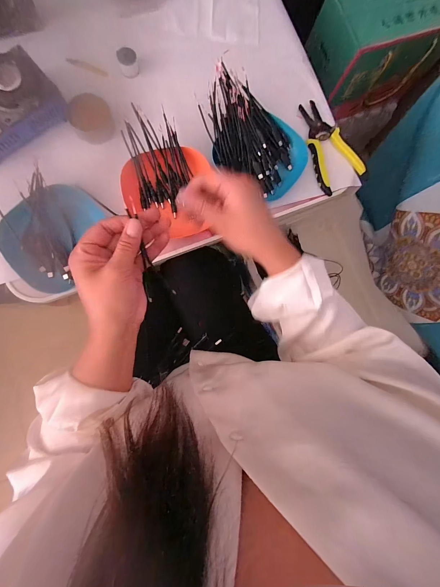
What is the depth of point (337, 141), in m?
0.449
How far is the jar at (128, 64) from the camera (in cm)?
42.7
